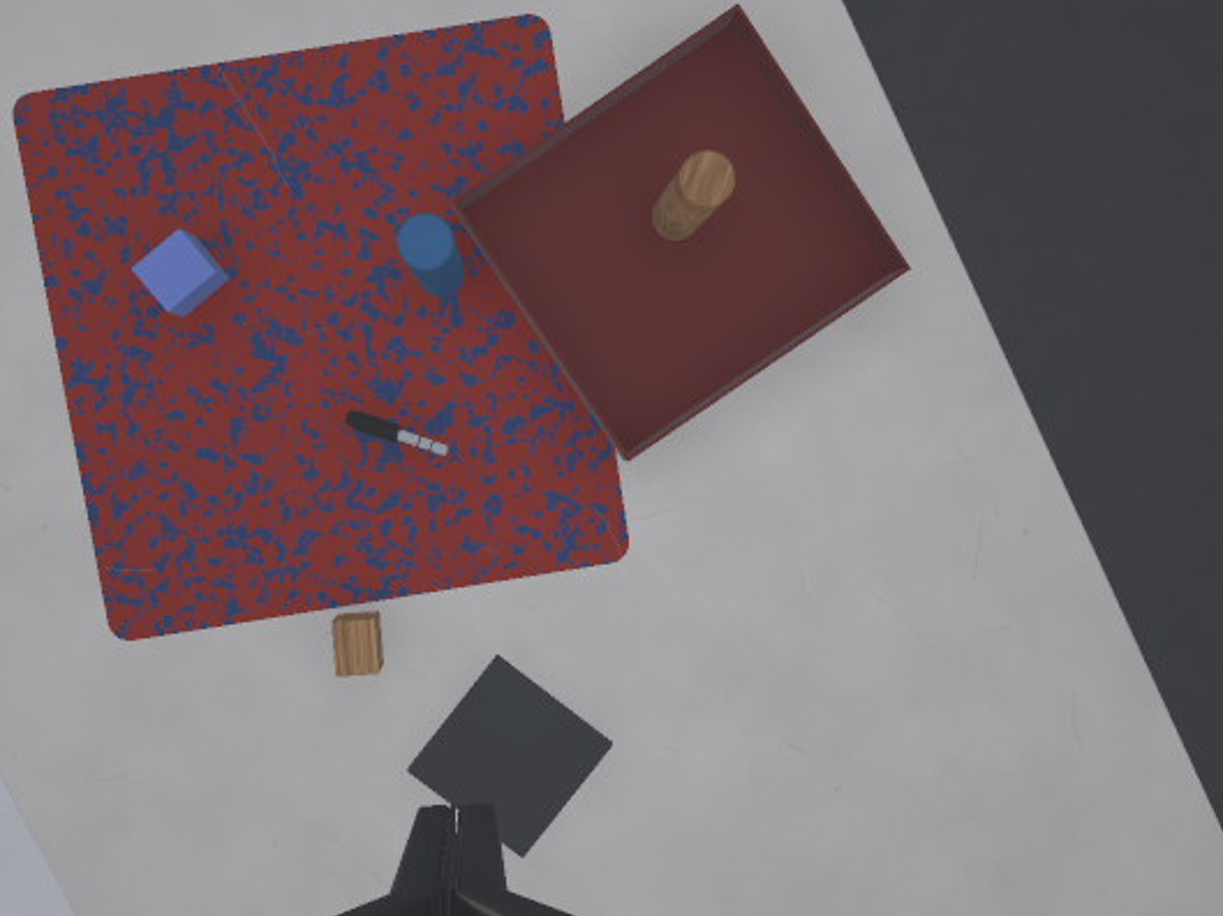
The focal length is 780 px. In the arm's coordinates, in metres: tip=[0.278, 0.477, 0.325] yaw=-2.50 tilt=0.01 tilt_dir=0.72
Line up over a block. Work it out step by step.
Block: at (357, 644)
Where the gripper would land: (493, 550)
Error right in the picture ~ -0.079 m
Error up in the picture ~ -0.049 m
Picture right, in the arm's axes = (cos(yaw), sin(yaw)) = (cos(-2.50), sin(-2.50)) = (-0.801, -0.598)
Picture up, in the arm's axes = (-sin(yaw), cos(yaw)) = (0.598, -0.801)
Move = error right * picture right + error up * picture up = -0.079 * (-0.801, -0.598) + (-0.049) * (0.598, -0.801) = (0.034, 0.086) m
New position = tip + move = (0.278, 0.477) + (0.034, 0.086) = (0.312, 0.563) m
Distance to move = sqrt(0.034**2 + 0.086**2) = 0.092 m
Already lined up (within 0.02 m)? 0.092 >= 0.02, so no
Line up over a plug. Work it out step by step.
Plug: at (391, 431)
Where the gripper would land: (493, 550)
Error right in the picture ~ -0.056 m
Error up in the picture ~ 0.072 m
Picture right, in the arm's axes = (cos(yaw), sin(yaw)) = (cos(-2.50), sin(-2.50)) = (-0.801, -0.598)
Picture up, in the arm's axes = (-sin(yaw), cos(yaw)) = (0.598, -0.801)
Move = error right * picture right + error up * picture up = -0.056 * (-0.801, -0.598) + 0.072 * (0.598, -0.801) = (0.088, -0.024) m
New position = tip + move = (0.278, 0.477) + (0.088, -0.024) = (0.366, 0.453) m
Distance to move = sqrt(0.088**2 + (-0.024)**2) = 0.091 m
Already lined up (within 0.02 m)? 0.091 >= 0.02, so no
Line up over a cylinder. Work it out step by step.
Cylinder: at (431, 253)
Where the gripper would land: (493, 550)
Error right in the picture ~ -0.023 m
Error up in the picture ~ 0.157 m
Picture right, in the arm's axes = (cos(yaw), sin(yaw)) = (cos(-2.50), sin(-2.50)) = (-0.801, -0.598)
Picture up, in the arm's axes = (-sin(yaw), cos(yaw)) = (0.598, -0.801)
Move = error right * picture right + error up * picture up = -0.023 * (-0.801, -0.598) + 0.157 * (0.598, -0.801) = (0.112, -0.112) m
New position = tip + move = (0.278, 0.477) + (0.112, -0.112) = (0.390, 0.365) m
Distance to move = sqrt(0.112**2 + (-0.112)**2) = 0.158 m
Already lined up (within 0.02 m)? 0.158 >= 0.02, so no
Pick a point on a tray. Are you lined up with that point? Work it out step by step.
Tray: at (706, 287)
Where the gripper would land: (493, 550)
Error right in the picture ~ 0.128 m
Error up in the picture ~ 0.151 m
Picture right, in the arm's axes = (cos(yaw), sin(yaw)) = (cos(-2.50), sin(-2.50)) = (-0.801, -0.598)
Picture up, in the arm's axes = (-sin(yaw), cos(yaw)) = (0.598, -0.801)
Move = error right * picture right + error up * picture up = 0.128 * (-0.801, -0.598) + 0.151 * (0.598, -0.801) = (-0.012, -0.197) m
New position = tip + move = (0.278, 0.477) + (-0.012, -0.197) = (0.266, 0.280) m
Distance to move = sqrt((-0.012)**2 + (-0.197)**2) = 0.197 m
Lined up (within 0.02 m)? 0.197 >= 0.02, so no
